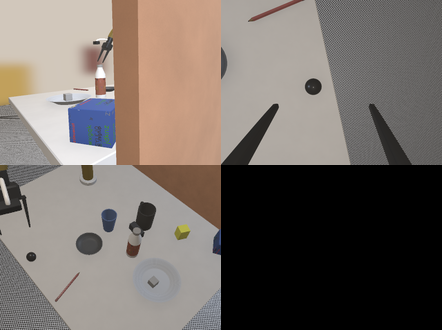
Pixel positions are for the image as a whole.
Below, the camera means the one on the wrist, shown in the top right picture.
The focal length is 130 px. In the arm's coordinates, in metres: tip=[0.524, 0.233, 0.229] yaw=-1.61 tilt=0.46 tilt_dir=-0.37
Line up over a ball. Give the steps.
Ball: pixel (313, 86)
Where the gripper would land: (317, 90)
Error right in the picture ≈ -0.009 m
Error up in the picture ≈ 0.010 m
Picture right, in the arm's axes = (cos(yaw), sin(yaw)) = (cos(-1.61), sin(-1.61)) = (-0.039, -0.999)
Picture up, in the arm's axes = (-sin(yaw), cos(yaw)) = (0.999, -0.039)
Move = error right * picture right + error up * picture up = -0.009 * (-0.039, -0.999) + 0.010 * (0.999, -0.039) = (0.010, 0.009) m
Goal = tip + move = (0.524, 0.233) + (0.010, 0.009) = (0.534, 0.242) m
Distance to move = sqrt(0.010^2 + 0.009^2) = 0.013 m
Lined up before the move (within 0.02 m)? 0.013 < 0.02, so yes
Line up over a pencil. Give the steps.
Pencil: pixel (274, 10)
Where the gripper would land: (317, 90)
Error right in the picture ≈ -0.095 m
Error up in the picture ≈ 0.186 m
Picture right, in the arm's axes = (cos(yaw), sin(yaw)) = (cos(-1.61), sin(-1.61)) = (-0.039, -0.999)
Picture up, in the arm's axes = (-sin(yaw), cos(yaw)) = (0.999, -0.039)
Move = error right * picture right + error up * picture up = -0.095 * (-0.039, -0.999) + 0.186 * (0.999, -0.039) = (0.190, 0.088) m
Goal = tip + move = (0.524, 0.233) + (0.190, 0.088) = (0.714, 0.321) m
Distance to move = sqrt(0.190^2 + 0.088^2) = 0.209 m
Lined up before the move (within 0.02 m)? 0.209 >= 0.02, so no
